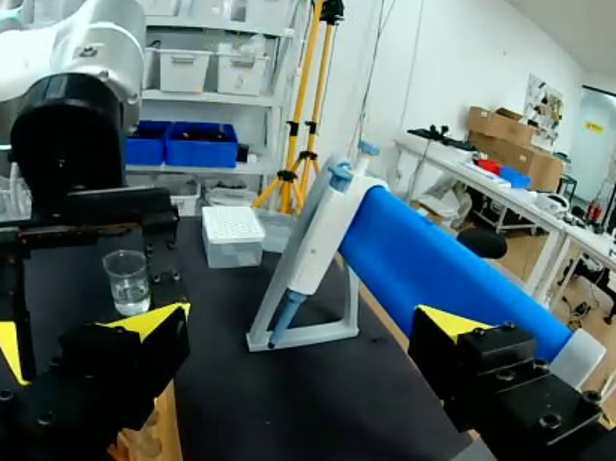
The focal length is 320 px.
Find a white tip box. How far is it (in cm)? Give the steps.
Pixel: (233, 232)
Endpoints: (203, 237), (264, 237)
Apparent span = 264 - 203 = 61 px
Actual span ~ 11.0 cm
Depth = focal length * actual span / apparent span = 320 * 11.0 / 61 = 57.7 cm
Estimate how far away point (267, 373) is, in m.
0.360
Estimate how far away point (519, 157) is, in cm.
245.9
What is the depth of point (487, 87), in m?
2.900
